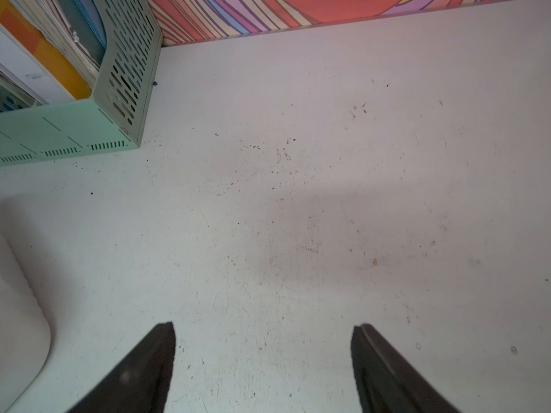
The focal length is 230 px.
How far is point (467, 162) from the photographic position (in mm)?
281

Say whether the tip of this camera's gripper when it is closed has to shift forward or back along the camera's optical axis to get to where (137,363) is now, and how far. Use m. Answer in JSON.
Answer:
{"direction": "back", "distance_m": 0.024}

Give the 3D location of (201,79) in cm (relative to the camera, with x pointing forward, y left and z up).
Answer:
(39.1, 12.7, 20.3)

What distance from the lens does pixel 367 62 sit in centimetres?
36.1

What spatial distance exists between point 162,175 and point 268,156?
0.507 ft

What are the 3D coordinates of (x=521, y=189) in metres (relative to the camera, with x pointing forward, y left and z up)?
(0.264, -0.270, 0.018)

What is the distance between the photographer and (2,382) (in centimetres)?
20.9

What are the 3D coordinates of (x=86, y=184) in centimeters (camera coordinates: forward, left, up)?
(33.4, 28.1, 3.0)

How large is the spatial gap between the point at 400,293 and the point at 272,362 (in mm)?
142

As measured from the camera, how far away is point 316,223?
27.4 centimetres

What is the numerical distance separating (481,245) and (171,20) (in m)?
0.581

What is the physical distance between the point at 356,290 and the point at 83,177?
0.406 m

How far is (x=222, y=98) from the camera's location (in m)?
0.369

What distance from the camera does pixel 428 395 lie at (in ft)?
0.209

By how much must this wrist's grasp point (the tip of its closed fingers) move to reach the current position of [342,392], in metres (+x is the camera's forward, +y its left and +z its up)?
(0.115, -0.063, -0.105)

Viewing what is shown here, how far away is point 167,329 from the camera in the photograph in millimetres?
86

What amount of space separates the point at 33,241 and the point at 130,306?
0.185 metres

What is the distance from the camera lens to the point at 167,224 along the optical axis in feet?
0.968

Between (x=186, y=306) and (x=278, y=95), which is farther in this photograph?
(x=278, y=95)

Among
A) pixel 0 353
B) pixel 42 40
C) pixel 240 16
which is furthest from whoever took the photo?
pixel 240 16

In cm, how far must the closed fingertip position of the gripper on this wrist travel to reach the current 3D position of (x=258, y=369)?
16.2

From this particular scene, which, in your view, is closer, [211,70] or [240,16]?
[211,70]

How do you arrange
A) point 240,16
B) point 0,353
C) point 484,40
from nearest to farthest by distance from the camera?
point 0,353, point 484,40, point 240,16

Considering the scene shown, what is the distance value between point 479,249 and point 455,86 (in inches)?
8.42

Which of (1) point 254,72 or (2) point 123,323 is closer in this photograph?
(2) point 123,323

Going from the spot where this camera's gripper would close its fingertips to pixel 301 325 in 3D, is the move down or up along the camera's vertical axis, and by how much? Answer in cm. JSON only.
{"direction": "down", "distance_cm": 6.1}

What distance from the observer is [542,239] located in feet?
0.796
